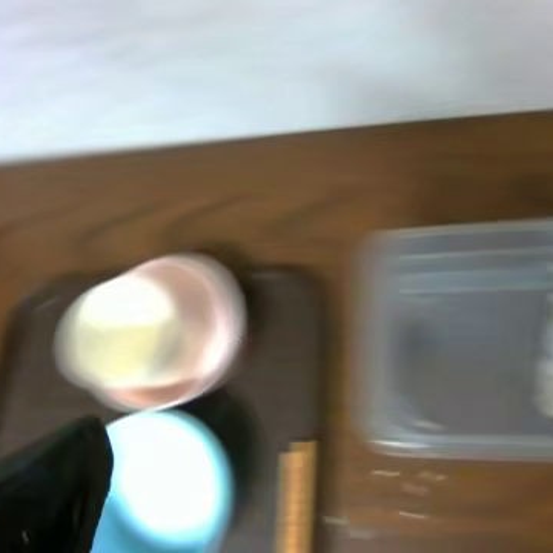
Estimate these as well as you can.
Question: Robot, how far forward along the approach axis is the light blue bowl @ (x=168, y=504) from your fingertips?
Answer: About 20 cm along the axis.

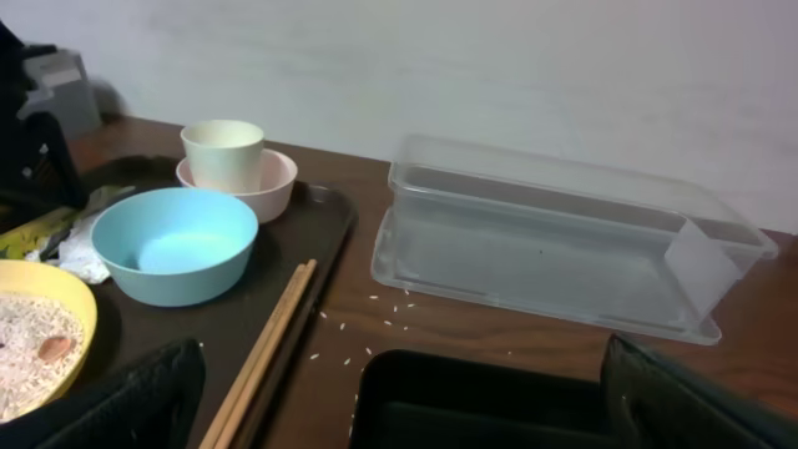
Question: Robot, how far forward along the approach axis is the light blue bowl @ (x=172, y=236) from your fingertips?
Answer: About 25 cm along the axis.

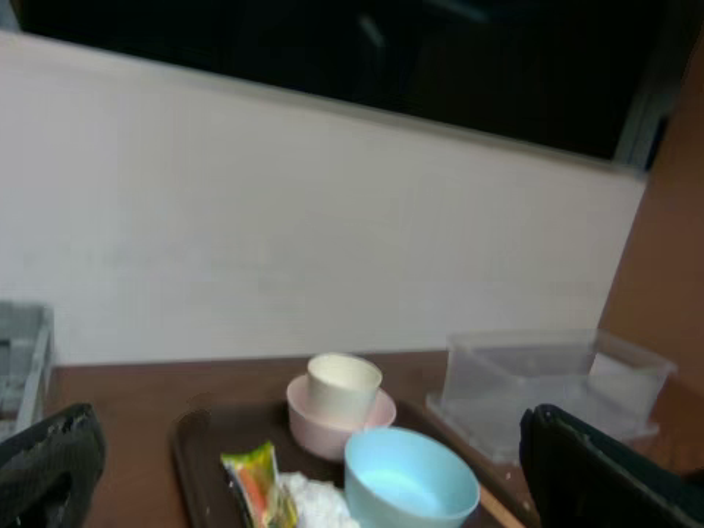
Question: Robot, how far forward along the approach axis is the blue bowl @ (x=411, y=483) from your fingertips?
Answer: About 25 cm along the axis.

